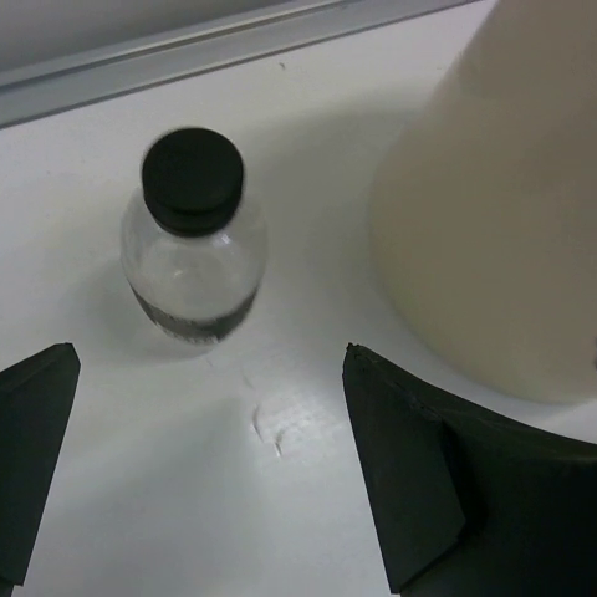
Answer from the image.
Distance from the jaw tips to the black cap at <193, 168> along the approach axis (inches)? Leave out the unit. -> 1.5
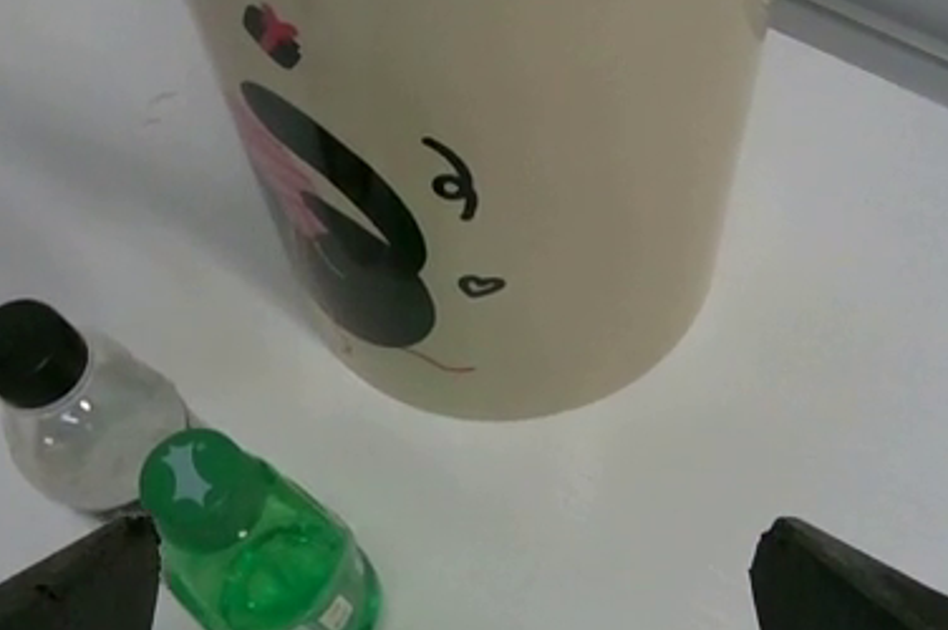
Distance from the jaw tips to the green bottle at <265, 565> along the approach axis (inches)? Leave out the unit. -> 2.8
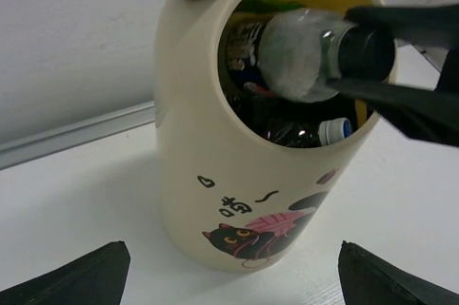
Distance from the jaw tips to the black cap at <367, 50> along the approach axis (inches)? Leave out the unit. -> 4.4
